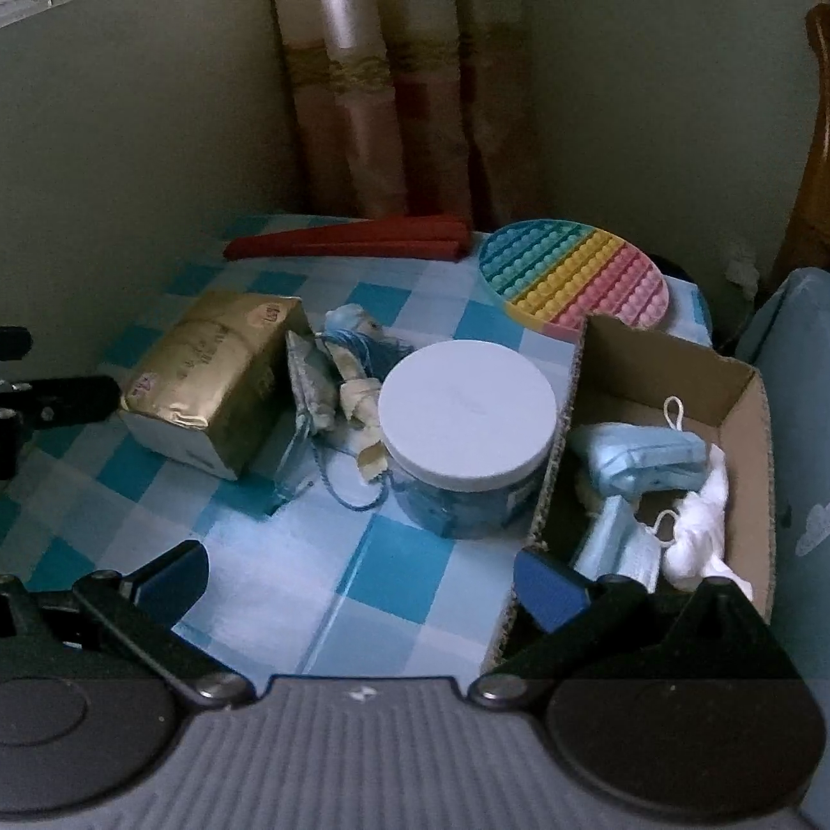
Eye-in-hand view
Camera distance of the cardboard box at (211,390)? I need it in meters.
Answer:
Maybe 0.288 meters.
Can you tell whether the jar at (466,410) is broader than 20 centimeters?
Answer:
No
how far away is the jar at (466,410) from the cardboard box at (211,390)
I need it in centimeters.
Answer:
It comes to 15.7 centimeters.
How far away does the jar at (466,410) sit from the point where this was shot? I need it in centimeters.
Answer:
Close to 24.1 centimeters.
